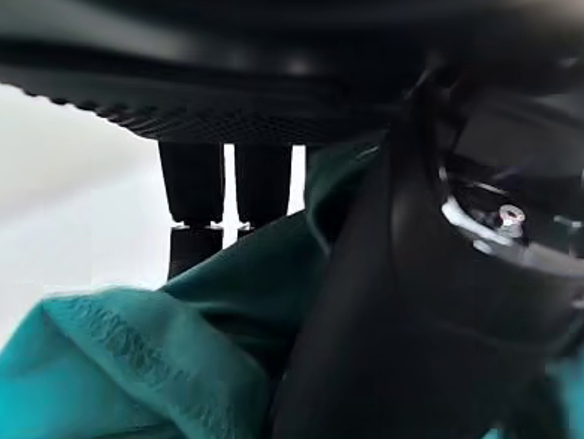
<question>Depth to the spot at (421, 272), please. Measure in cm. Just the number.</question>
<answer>6.0</answer>
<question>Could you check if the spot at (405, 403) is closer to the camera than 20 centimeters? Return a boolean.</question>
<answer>true</answer>
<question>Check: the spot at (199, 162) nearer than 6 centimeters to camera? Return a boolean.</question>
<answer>false</answer>
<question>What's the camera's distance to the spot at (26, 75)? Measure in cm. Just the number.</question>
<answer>6.3</answer>
